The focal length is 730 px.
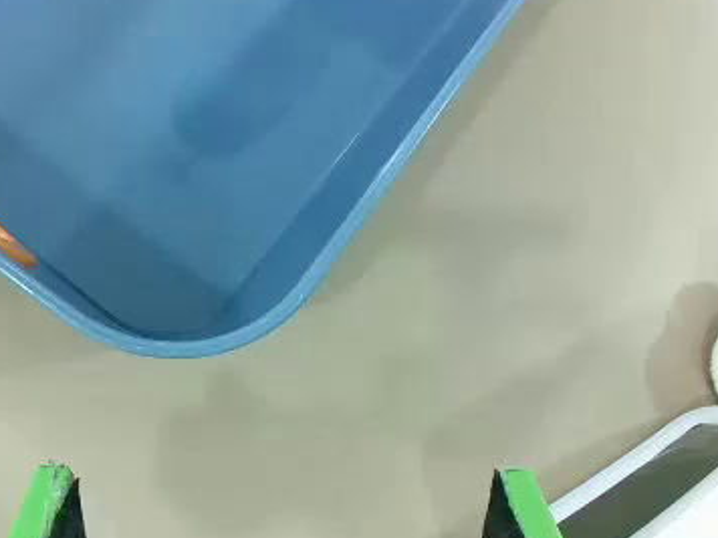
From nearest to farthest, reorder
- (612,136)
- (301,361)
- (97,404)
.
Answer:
(97,404), (301,361), (612,136)

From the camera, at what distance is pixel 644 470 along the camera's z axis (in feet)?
0.884

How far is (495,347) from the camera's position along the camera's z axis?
27.9 centimetres

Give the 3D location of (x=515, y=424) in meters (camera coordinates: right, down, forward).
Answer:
(0.062, 0.060, 0.277)

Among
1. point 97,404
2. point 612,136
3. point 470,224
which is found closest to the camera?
point 97,404

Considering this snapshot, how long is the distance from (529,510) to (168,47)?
20.8 centimetres

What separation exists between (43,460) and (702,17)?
37.4 centimetres

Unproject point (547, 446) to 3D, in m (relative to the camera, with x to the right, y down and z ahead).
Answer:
(0.076, 0.070, 0.280)

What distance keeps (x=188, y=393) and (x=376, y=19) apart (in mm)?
162

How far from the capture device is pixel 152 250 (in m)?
0.243

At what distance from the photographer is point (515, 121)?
297 millimetres

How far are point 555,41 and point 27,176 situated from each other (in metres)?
0.230

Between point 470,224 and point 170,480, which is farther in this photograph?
point 470,224

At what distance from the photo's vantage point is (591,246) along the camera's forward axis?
0.299 m

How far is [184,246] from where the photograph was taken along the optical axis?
24.6cm

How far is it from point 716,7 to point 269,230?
11.10 inches

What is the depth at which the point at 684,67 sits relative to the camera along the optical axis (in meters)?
0.334

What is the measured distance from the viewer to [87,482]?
22.9cm

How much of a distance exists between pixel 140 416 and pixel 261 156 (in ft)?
0.333

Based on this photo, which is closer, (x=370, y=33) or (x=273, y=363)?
(x=273, y=363)

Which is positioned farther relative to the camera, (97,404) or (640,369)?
(640,369)

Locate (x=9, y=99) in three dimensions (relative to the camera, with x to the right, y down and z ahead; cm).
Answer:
(-12.4, -6.2, 23.6)

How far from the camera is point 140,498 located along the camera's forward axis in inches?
9.18
